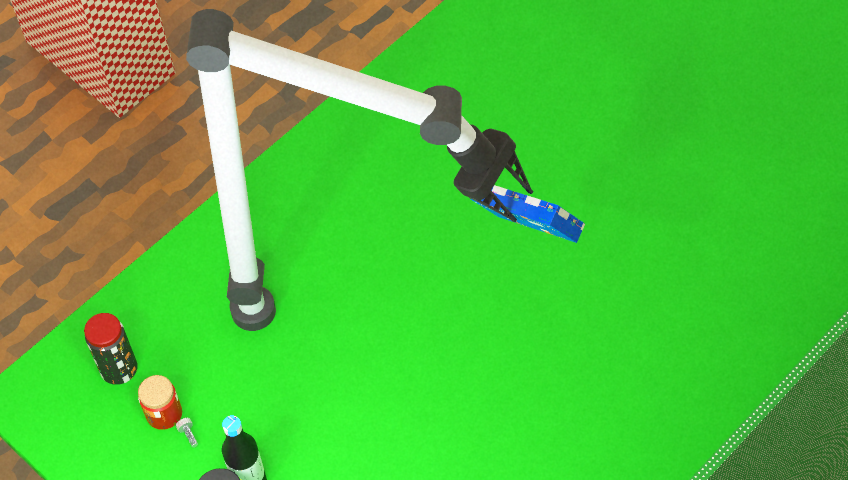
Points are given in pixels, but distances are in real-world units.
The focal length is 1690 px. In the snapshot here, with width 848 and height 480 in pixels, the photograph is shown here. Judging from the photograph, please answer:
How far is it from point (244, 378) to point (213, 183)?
1.214m

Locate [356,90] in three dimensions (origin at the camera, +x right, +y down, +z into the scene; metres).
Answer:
(-0.102, -0.225, 2.538)

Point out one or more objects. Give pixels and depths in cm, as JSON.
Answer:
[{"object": "bolt", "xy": [185, 428], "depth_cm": 300.4}]

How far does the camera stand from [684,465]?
2944mm

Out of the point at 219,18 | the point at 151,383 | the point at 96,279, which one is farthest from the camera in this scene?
the point at 96,279

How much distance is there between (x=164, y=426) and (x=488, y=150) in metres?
0.812

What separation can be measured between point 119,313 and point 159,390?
260 mm

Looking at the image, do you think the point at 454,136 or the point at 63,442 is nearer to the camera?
the point at 454,136

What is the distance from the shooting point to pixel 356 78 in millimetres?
2539

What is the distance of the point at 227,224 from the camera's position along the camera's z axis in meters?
2.858

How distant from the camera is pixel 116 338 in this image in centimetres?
296.2

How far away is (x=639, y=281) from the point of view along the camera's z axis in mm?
3149

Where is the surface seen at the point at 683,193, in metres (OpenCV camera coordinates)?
(0.500, -0.090, 3.250)

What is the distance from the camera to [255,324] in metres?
3.105

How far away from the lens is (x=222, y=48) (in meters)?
2.443

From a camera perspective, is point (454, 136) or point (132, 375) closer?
point (454, 136)

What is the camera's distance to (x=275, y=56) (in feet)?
8.168

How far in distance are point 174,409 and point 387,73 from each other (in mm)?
865
